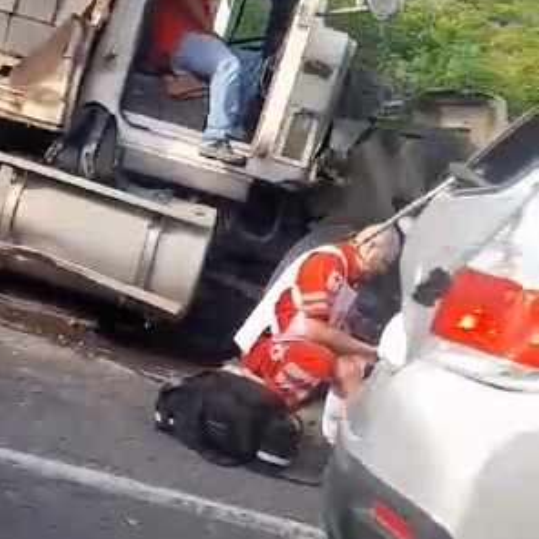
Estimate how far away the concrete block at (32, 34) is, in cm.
732.8
